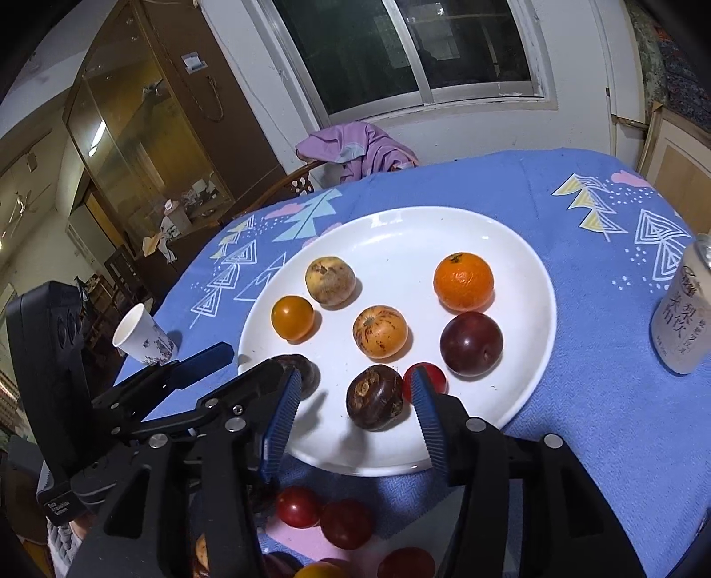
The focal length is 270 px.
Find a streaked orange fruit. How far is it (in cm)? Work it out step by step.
Pixel: (380, 332)
Edge pixels: (365, 309), (396, 353)
Size in pixels = sqrt((396 - 365)**2 + (353 - 309)**2) = 54 px
Physical size ~ 3.9 cm
Depth = focal length * physical size / size in pixels = 270 * 3.9 / 54 = 19.5 cm
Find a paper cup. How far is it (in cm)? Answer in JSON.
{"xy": [143, 334], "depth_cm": 27.1}
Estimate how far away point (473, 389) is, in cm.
15.9
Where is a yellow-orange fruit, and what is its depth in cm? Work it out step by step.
Pixel: (293, 318)
Edge pixels: (276, 333), (311, 304)
Size in pixels = sqrt((311 - 276)**2 + (333 - 304)**2) = 45 px
Physical size ~ 4.0 cm
Depth = focal length * physical size / size in pixels = 270 * 4.0 / 45 = 24.0 cm
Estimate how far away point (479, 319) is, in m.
0.152
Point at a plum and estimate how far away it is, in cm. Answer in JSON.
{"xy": [470, 343], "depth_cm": 14.8}
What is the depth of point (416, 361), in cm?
19.2
